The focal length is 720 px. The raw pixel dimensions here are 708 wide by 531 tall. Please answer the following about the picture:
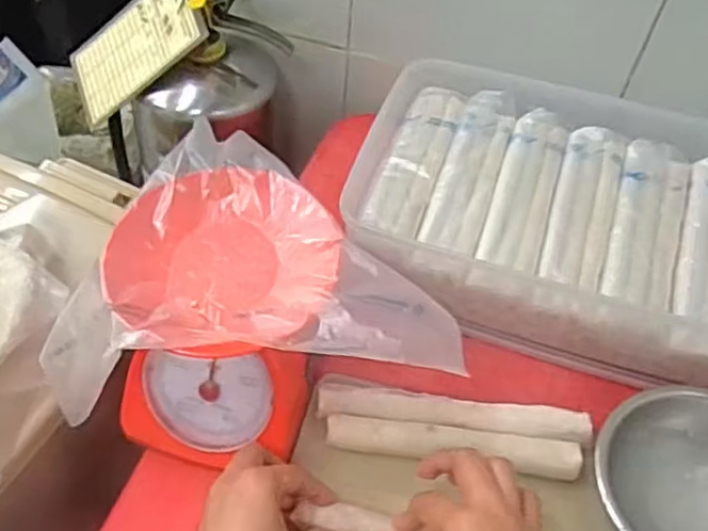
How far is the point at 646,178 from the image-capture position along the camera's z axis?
2.355 feet

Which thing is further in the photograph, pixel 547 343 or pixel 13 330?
pixel 547 343

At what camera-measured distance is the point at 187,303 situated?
1.656 ft

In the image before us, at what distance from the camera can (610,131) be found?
0.75 metres

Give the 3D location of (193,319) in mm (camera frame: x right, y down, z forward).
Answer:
(-112, 37, 494)

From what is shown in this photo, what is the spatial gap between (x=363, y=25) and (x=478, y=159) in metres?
0.25

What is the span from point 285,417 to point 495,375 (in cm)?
20.6

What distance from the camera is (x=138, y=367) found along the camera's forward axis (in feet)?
1.85

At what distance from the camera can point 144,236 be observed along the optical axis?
533mm

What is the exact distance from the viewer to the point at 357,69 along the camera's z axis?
2.820 ft

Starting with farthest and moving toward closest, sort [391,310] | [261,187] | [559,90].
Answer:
[559,90] > [261,187] > [391,310]

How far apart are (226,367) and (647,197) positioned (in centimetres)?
43.4

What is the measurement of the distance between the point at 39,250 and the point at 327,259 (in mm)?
279

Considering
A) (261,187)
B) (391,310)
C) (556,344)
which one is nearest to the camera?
(391,310)

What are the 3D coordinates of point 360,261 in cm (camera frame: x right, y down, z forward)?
(0.5, -0.3, 51.7)

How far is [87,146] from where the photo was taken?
3.638ft

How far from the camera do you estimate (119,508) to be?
561 millimetres

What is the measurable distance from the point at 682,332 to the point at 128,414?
46.0 centimetres

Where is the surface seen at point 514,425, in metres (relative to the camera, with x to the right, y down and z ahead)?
(0.130, 0.130, 0.586)

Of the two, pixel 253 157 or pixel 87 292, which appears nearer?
pixel 87 292

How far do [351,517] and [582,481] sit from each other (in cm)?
18.6

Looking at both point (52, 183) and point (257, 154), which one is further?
point (52, 183)

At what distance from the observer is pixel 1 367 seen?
1.822 feet
